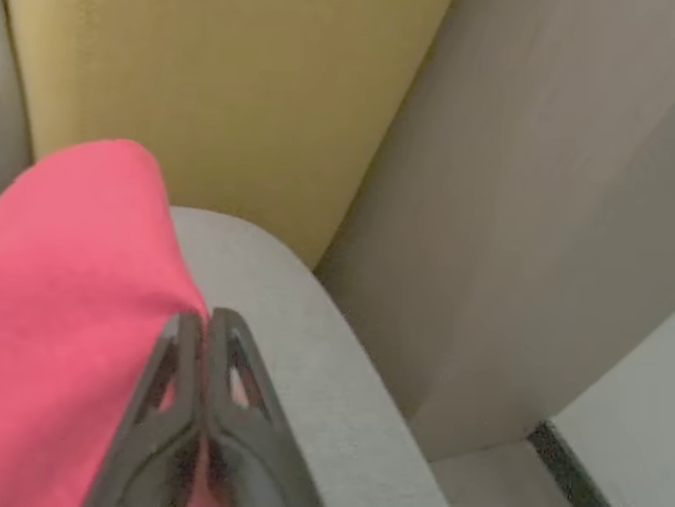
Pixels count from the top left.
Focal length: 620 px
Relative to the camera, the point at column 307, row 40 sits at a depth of 44.8 centimeters.
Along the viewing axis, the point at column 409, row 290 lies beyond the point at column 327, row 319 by 20.2 centimeters.
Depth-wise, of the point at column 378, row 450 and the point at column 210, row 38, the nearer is the point at column 378, row 450.
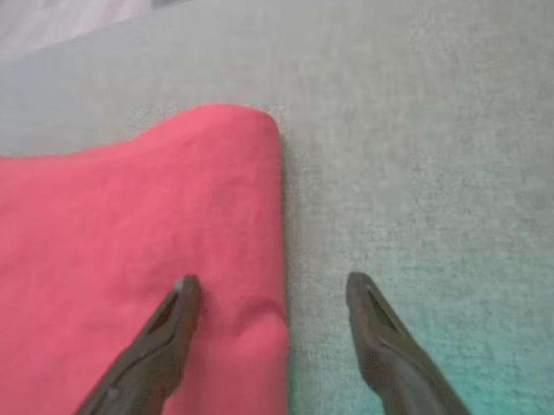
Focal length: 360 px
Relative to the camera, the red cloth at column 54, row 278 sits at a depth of 11.9 centimeters.
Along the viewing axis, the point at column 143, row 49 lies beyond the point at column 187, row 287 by 12.3 centimeters.
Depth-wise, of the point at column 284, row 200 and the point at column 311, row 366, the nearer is the point at column 311, row 366.
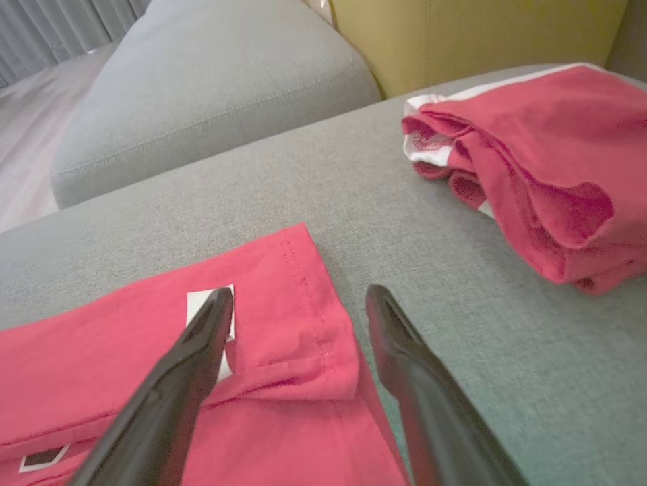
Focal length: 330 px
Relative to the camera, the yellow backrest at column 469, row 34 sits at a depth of 43.3 centimeters.
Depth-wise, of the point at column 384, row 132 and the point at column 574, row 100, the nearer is the point at column 574, row 100.
